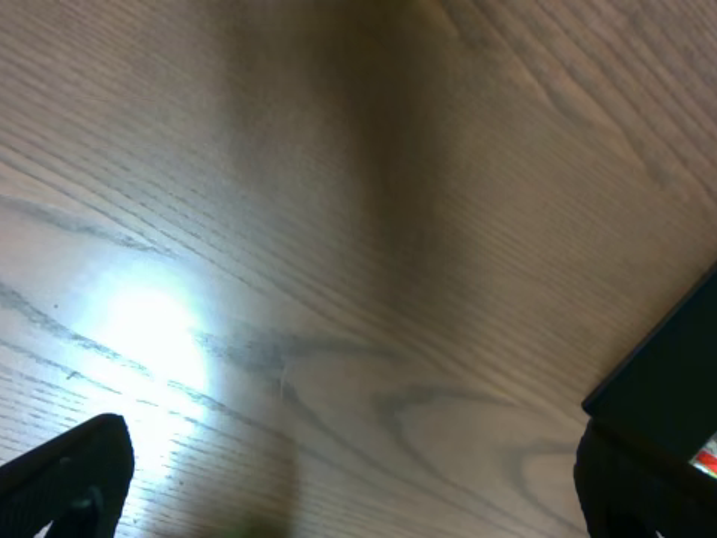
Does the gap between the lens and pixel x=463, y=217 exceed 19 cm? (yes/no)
yes

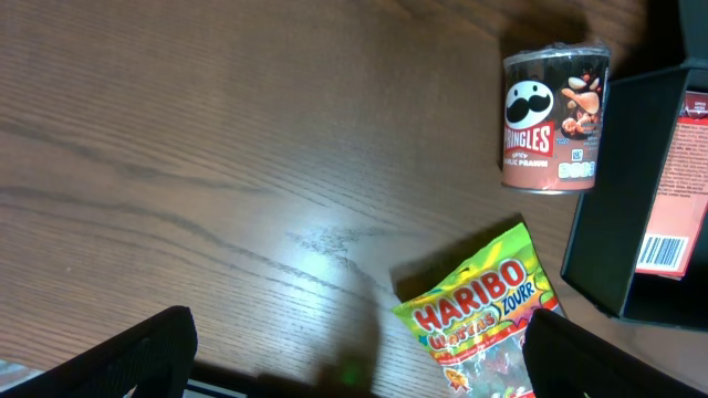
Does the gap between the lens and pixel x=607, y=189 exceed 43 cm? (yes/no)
no

